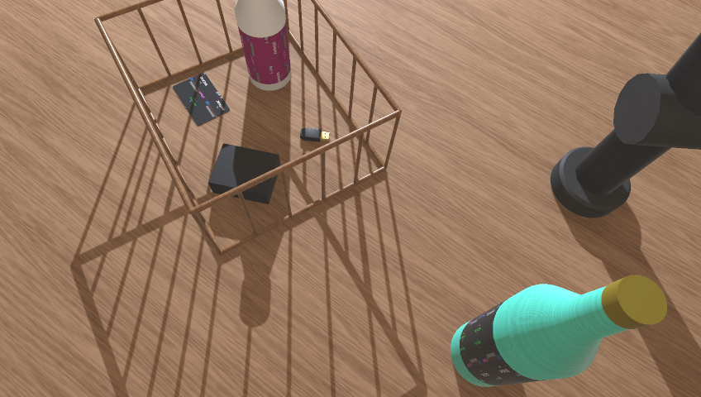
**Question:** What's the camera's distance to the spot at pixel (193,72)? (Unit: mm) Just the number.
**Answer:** 694

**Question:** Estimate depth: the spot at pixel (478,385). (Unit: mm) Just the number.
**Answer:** 522

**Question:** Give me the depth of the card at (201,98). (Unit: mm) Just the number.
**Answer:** 673

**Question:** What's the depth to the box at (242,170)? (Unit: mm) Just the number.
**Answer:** 590

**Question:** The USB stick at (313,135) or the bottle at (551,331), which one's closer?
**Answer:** bottle

